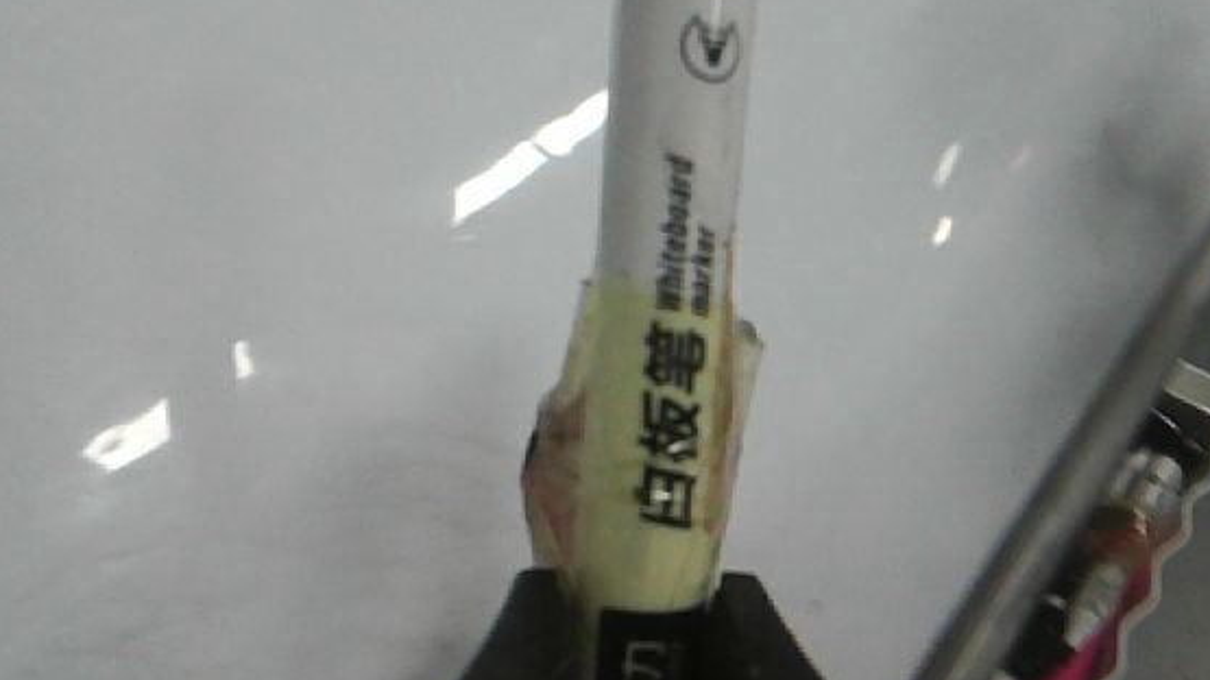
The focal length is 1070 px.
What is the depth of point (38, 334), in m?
0.150
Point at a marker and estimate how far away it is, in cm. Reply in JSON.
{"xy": [631, 465], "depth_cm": 10.7}
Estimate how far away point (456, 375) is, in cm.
18.7
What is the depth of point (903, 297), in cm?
25.9
